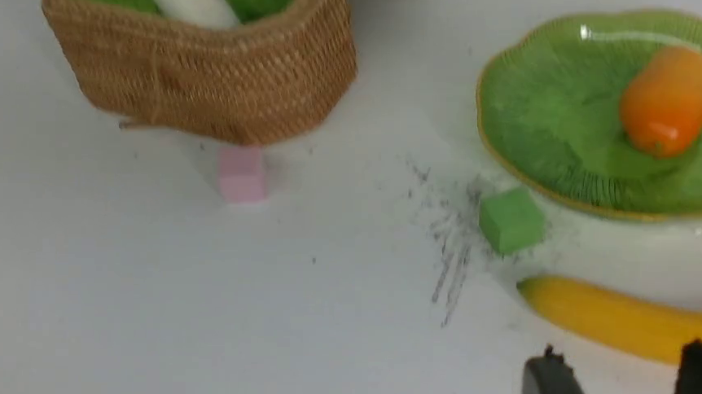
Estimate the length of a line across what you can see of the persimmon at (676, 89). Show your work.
Actual size ≈ 9.3 cm
Edges: (637, 148), (701, 53)
Apparent size = sqrt((701 - 637)^2 + (148 - 53)^2) = 115 px
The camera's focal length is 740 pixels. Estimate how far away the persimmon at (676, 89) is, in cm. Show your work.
Depth = focal length * actual size / apparent size = 740 * 9.3 / 115 = 59.8 cm
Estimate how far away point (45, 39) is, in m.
0.82
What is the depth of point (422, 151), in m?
0.63
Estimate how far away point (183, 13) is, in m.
0.64
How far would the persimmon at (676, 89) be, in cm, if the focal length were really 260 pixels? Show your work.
Depth = focal length * actual size / apparent size = 260 * 9.3 / 115 = 21.0 cm
